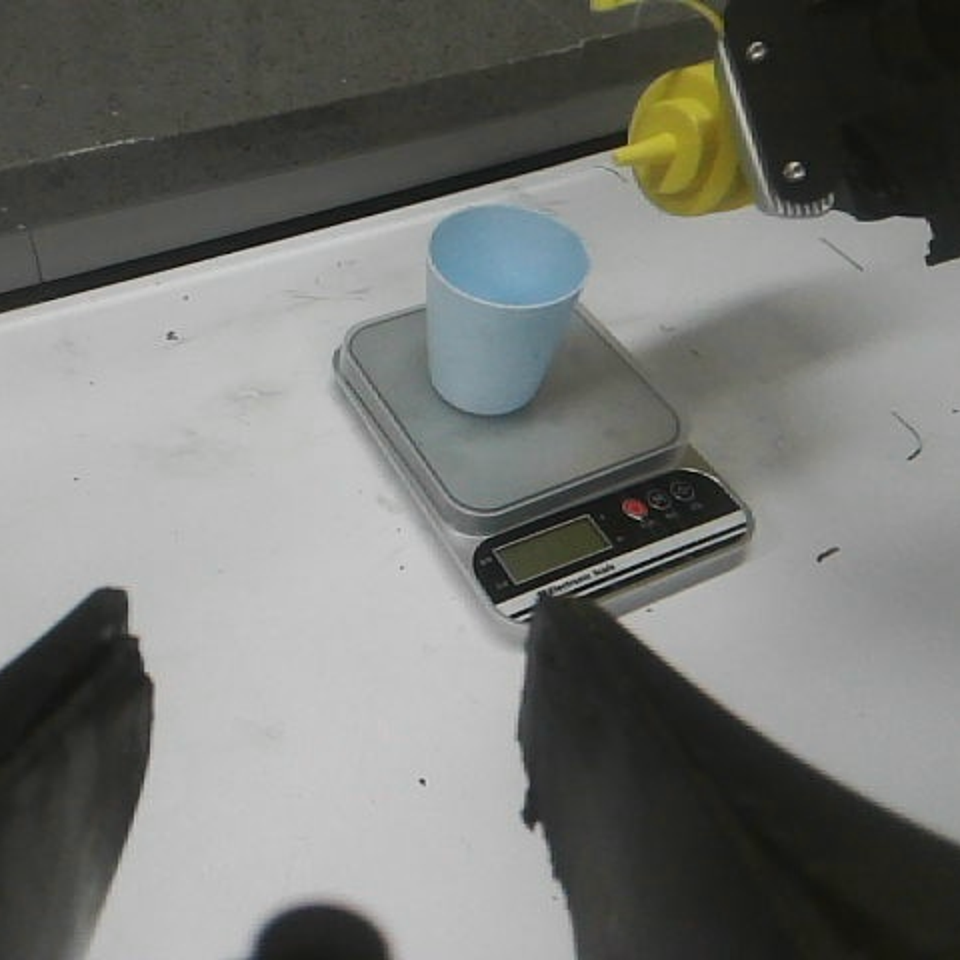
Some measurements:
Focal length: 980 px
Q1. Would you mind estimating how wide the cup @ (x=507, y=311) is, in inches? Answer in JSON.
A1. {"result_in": 2.6}

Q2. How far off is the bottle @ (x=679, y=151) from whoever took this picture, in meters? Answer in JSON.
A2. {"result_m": 0.401}

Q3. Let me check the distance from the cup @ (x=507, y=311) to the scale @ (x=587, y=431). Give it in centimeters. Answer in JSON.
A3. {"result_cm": 9.6}

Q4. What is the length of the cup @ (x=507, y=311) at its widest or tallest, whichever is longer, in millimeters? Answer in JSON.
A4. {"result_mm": 101}

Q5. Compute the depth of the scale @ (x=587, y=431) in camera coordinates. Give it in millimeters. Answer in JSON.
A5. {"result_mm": 489}

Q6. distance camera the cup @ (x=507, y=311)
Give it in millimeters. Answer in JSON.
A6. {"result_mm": 426}

